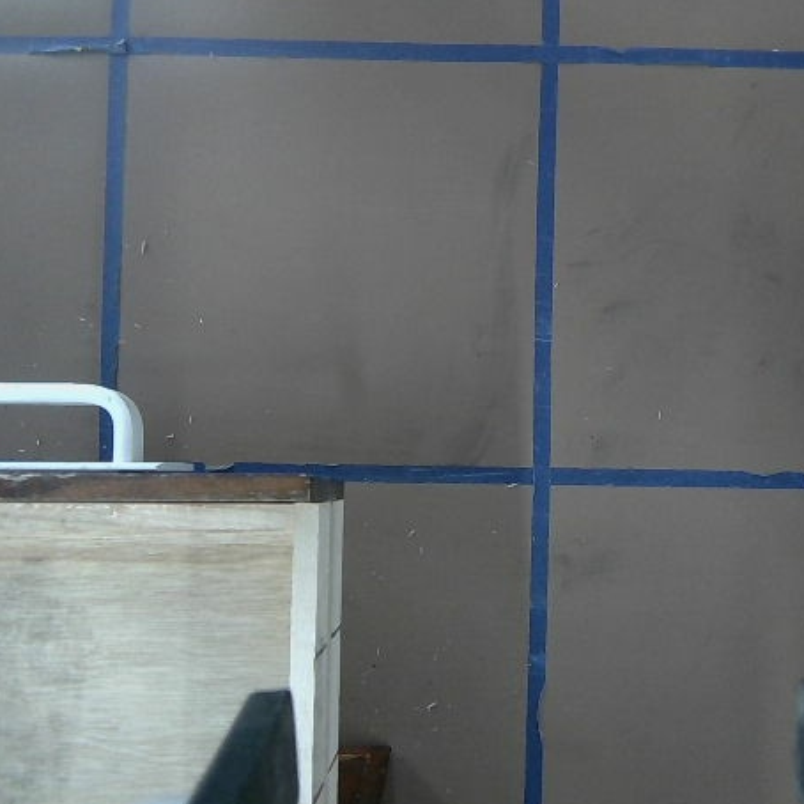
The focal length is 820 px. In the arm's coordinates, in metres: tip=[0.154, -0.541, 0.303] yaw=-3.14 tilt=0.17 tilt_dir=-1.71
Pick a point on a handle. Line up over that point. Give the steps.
Handle: at (126, 418)
Spot straight below the gripper: (493, 543)
Gap right in the image ≈ -0.145 m
Gap up in the image ≈ 0.066 m
Image right, in the arm's axes = (cos(yaw), sin(yaw)) = (cos(-3.14), sin(-3.14)) = (-1.000, -0.002)
Image up, in the arm's axes = (-sin(yaw), cos(yaw)) = (0.002, -1.000)
Move = gap right * image right + gap up * image up = -0.145 * (-1.000, -0.002) + 0.066 * (0.002, -1.000) = (0.145, -0.066) m
Target = tip + move = (0.154, -0.541) + (0.145, -0.066) = (0.299, -0.607) m
Distance to move = sqrt(0.145^2 + (-0.066)^2) = 0.159 m
Lined up before moving (within 0.02 m)? 0.159 >= 0.02, so no
